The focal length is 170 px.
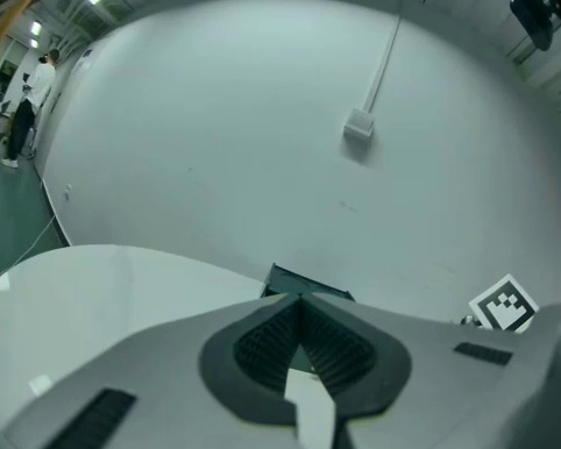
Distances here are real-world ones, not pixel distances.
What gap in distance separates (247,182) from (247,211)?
0.323 ft

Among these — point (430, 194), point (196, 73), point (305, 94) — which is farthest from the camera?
point (196, 73)

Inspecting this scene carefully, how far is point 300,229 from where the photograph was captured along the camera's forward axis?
21.50 inches

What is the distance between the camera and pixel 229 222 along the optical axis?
0.590 metres

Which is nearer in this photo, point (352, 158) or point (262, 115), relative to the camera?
point (352, 158)

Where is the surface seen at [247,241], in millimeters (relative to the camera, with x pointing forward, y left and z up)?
(579, 109, -56)

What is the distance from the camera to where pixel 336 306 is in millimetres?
90

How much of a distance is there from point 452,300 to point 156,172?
4.172ft

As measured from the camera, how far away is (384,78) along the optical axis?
1.559ft

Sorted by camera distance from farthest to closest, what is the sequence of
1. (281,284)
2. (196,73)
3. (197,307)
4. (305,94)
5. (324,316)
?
(196,73) → (305,94) → (281,284) → (197,307) → (324,316)

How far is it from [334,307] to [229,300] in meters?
0.345

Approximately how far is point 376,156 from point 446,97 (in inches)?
18.46

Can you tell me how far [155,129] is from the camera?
0.667m

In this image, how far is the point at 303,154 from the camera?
542mm

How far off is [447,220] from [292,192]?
54.9 cm

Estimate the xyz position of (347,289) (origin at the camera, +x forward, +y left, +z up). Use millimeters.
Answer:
(521, -209, -209)

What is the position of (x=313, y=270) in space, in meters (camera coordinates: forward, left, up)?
(0.540, -0.103, -0.146)

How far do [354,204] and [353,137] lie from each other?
0.740 ft

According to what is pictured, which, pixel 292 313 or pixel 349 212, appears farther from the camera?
pixel 349 212

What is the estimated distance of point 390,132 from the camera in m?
0.484

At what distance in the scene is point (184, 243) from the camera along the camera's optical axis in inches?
24.67

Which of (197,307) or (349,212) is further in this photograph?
(349,212)

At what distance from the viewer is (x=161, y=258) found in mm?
394
